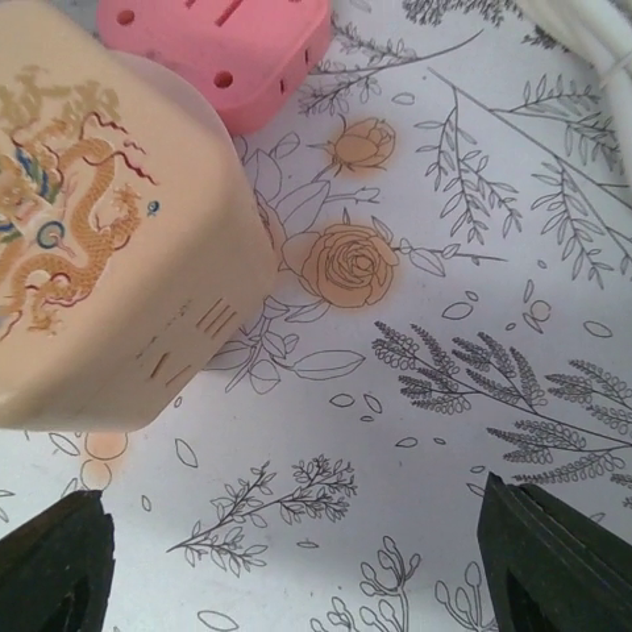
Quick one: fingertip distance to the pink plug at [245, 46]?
5.5 inches
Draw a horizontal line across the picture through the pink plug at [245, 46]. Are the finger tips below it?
yes
